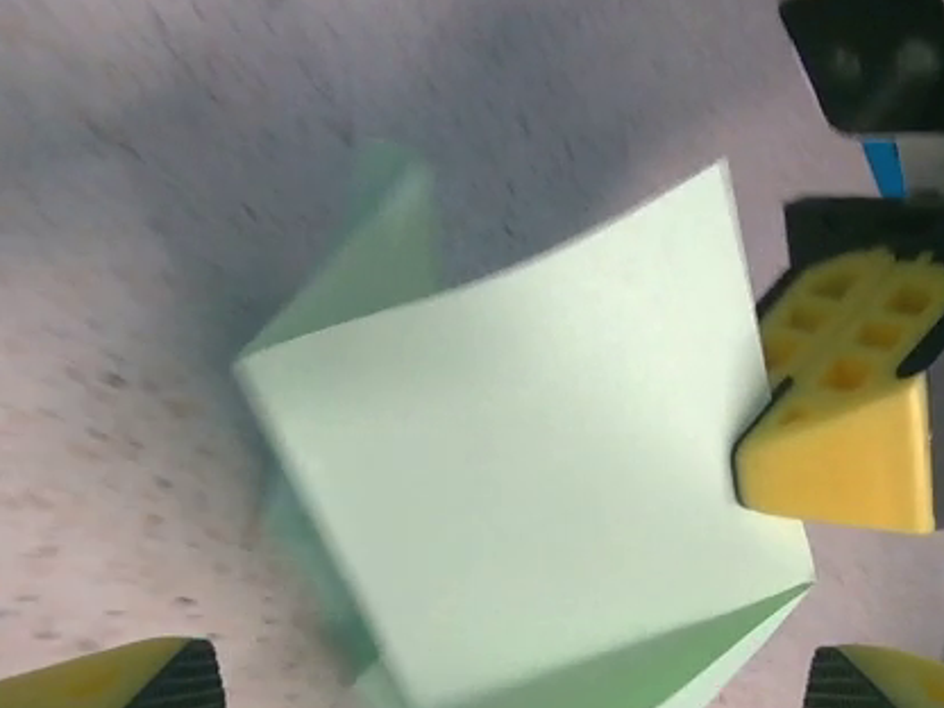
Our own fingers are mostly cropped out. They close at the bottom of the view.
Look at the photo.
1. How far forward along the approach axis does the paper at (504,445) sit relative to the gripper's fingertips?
2.5 in.
